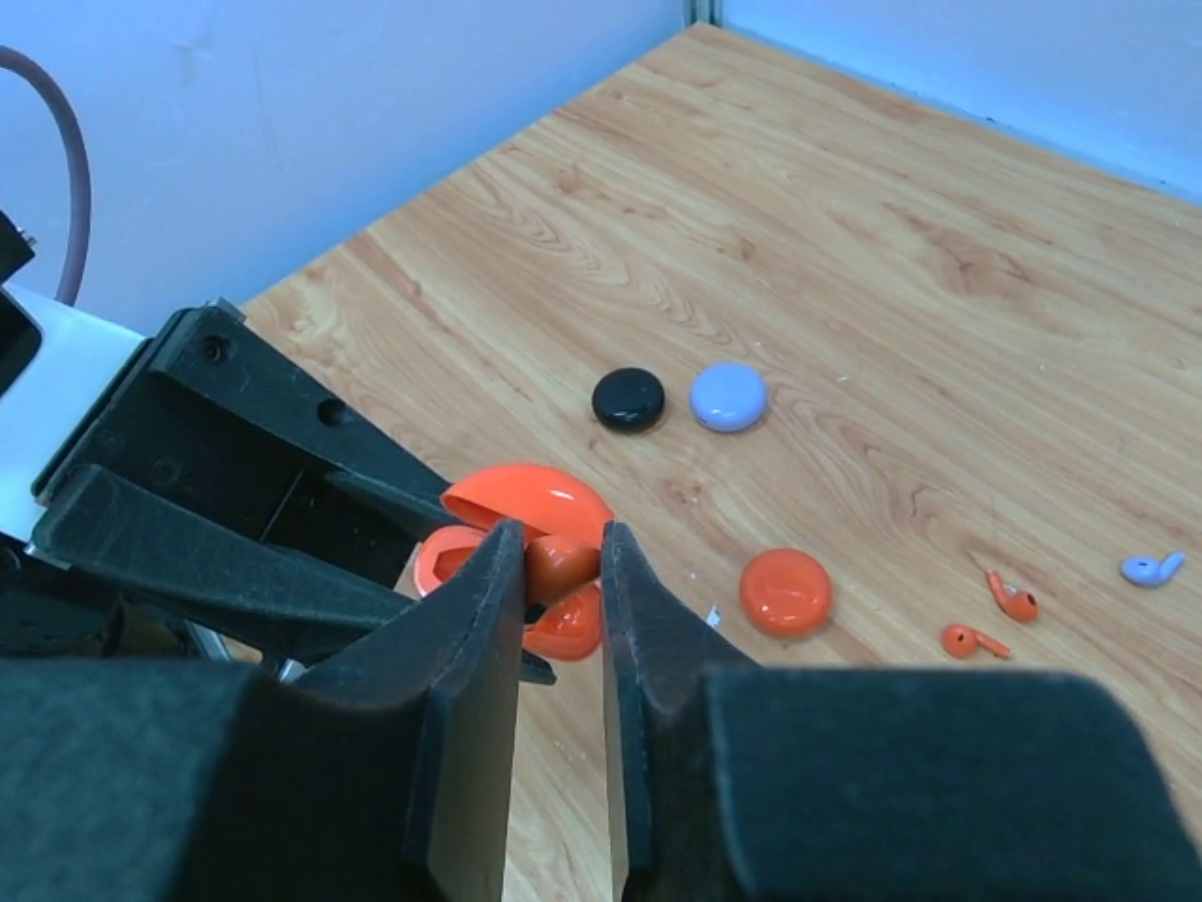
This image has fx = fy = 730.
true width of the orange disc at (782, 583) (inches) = 1.9
